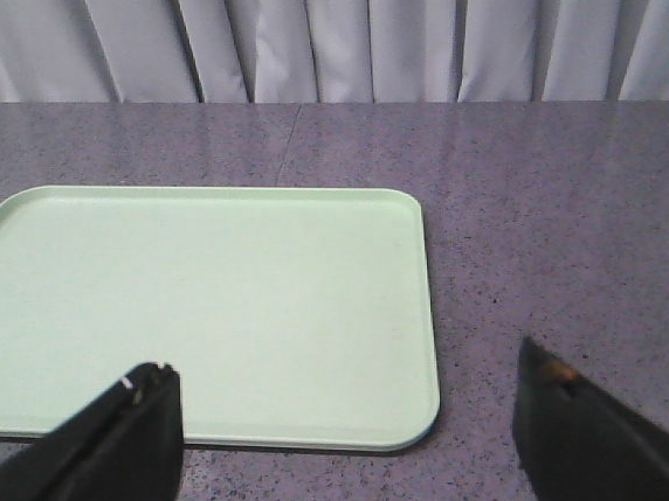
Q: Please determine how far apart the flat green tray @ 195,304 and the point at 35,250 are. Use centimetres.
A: roughly 16.4cm
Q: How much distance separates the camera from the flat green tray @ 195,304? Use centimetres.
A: The depth is 42.1cm.
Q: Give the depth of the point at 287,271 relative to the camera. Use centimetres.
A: The camera is 44.9cm from the point at 287,271.
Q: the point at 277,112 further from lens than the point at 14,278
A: Yes
